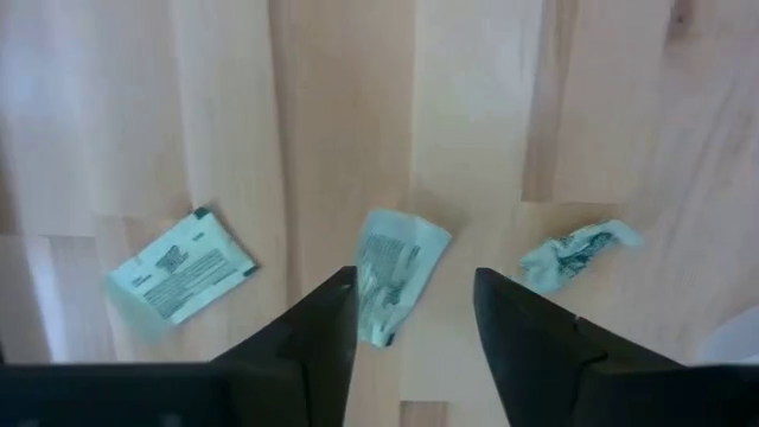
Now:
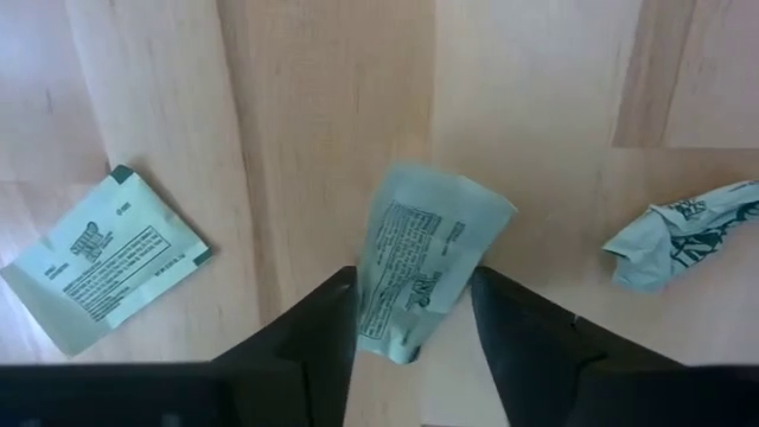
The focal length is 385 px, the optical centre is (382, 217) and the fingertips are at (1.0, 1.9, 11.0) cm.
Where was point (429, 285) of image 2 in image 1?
[398, 289]
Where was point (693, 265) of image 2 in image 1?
[573, 275]
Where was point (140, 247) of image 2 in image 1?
[206, 263]
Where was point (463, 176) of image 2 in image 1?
[418, 216]
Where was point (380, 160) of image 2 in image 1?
[372, 206]
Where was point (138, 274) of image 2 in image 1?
[201, 283]
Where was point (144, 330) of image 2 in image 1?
[199, 326]
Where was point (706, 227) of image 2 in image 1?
[574, 251]
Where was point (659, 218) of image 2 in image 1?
[551, 246]
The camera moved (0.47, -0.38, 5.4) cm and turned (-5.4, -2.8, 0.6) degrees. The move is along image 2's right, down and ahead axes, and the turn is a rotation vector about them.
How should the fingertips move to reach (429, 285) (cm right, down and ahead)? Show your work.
Match in image 1: (398, 289)
Lens distortion: small
Without the rotation = (398, 289) rotated by (5.4, 2.8, -0.6) degrees = (417, 252)
Disparity in y = 252 - 285 = -33 px
Pixels from centre = 252 - 217 = 35 px
Depth = (focal length * move down - pixels from centre * move ahead) / disparity = (385 * (-0.38) - 35 * 5.4) / (-33) = (-146.3 - 189) / (-33) = -335.3 / (-33) = 10.2 cm
Right of the camera = (x - centre x) * depth / focal length = (429 - 382) * 10.2 / 385 = 1.2 cm
Down from the camera = (y - centre y) * depth / focal length = (285 - 217) * 10.2 / 385 = 1.8 cm
Offset = (right, down, depth) - fingertips = (1.2, 1.8, 10.2) - (1.0, 1.9, 11.0) = (0.2, -0.1, -0.8) cm
Is that point where the fingertips would close? yes
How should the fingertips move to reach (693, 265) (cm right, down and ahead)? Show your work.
Match in image 1: (573, 275)
Lens distortion: small
Without the rotation = (573, 275) rotated by (5.4, 2.8, -0.6) degrees = (595, 237)
Disparity in x = 595 - 693 = -98 px
Pixels from centre = 595 - 382 = 213 px
Depth = (focal length * move right - pixels from centre * move ahead) / disparity = (385 * 0.47 - 213 * 5.4) / (-98) = (180.95 - 1150.2) / (-98) = -969.25 / (-98) = 9.9 cm
Right of the camera = (x - centre x) * depth / focal length = (693 - 382) * 9.9 / 385 = 8.0 cm
Down from the camera = (y - centre y) * depth / focal length = (265 - 217) * 9.9 / 385 = 1.2 cm
Offset = (right, down, depth) - fingertips = (8.0, 1.2, 9.9) - (1.0, 1.9, 11.0) = (7.0, -0.7, -1.1) cm
Is that point where the fingertips would close? no
